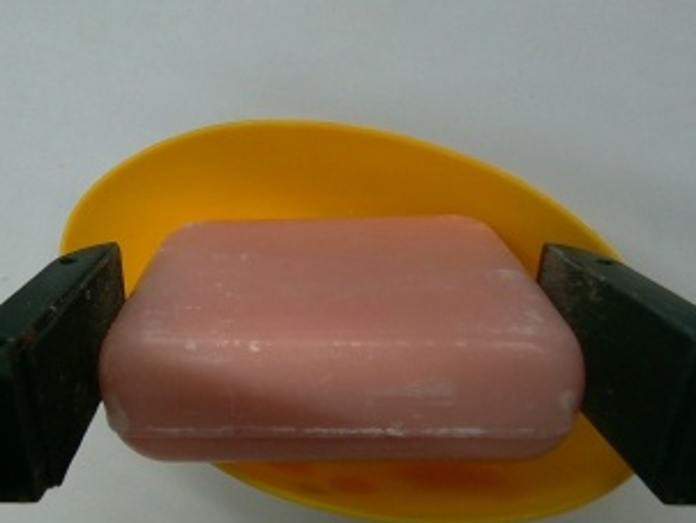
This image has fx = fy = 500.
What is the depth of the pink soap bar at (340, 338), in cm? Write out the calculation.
True size ≈ 6.8 cm
Endpoints: (106, 341), (572, 336)
Apparent size = √((572 − 106)² + (341 − 336)²) = 466 px
Distance from the camera = focal length × true size / apparent size = 500 × 6.8 / 466 = 7.3 cm
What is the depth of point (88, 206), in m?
0.125
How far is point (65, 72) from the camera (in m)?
0.221
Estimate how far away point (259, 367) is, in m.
0.069
